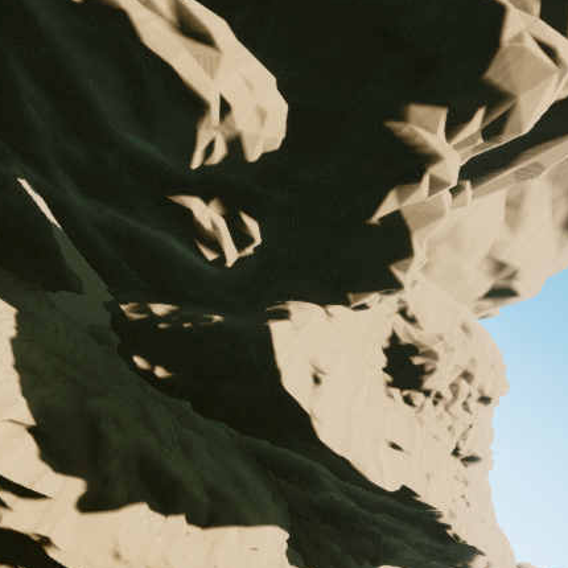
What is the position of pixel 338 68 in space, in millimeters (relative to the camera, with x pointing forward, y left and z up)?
(12762, -1608, 6419)

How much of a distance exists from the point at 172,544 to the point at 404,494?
7.73 metres

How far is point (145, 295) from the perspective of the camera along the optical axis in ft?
53.9

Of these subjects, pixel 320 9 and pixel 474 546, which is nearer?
pixel 320 9

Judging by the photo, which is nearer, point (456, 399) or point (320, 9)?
point (320, 9)

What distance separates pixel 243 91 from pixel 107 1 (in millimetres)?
3705

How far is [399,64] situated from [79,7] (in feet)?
28.3

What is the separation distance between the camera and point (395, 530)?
880 inches

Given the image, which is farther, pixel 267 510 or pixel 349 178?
pixel 267 510

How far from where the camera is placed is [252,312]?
674 inches

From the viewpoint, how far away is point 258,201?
1416 centimetres

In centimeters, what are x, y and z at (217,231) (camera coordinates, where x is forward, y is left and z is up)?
(1351, 216, 167)

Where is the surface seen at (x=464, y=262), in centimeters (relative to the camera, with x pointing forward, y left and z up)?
(2583, -1076, 129)

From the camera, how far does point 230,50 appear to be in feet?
33.7

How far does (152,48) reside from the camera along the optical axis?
31.1 feet

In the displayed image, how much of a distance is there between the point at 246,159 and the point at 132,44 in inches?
165

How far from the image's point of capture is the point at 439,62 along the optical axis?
12674 mm

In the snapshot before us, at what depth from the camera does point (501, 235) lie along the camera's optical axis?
2606cm

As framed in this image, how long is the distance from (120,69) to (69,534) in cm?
1186

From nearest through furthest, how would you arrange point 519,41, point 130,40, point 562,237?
1. point 130,40
2. point 519,41
3. point 562,237

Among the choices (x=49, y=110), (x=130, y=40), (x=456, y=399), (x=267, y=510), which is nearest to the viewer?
(x=130, y=40)

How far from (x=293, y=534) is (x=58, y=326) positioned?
1931 centimetres

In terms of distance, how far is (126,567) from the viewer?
37.2ft
